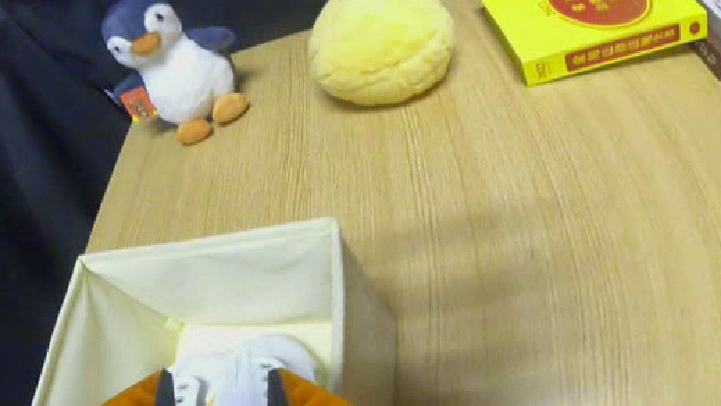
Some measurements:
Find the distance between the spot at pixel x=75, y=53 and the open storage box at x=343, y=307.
roughly 88.0 centimeters
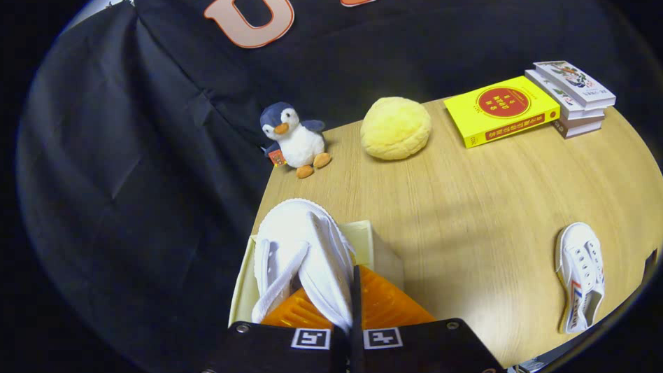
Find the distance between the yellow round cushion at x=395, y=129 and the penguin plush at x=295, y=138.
roughly 25.0 centimeters
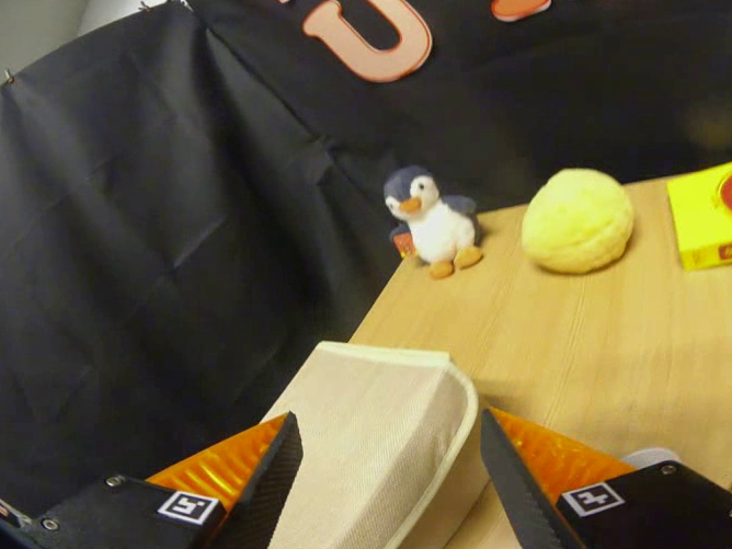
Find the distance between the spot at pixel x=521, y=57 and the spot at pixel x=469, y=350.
roughly 58.7 centimeters
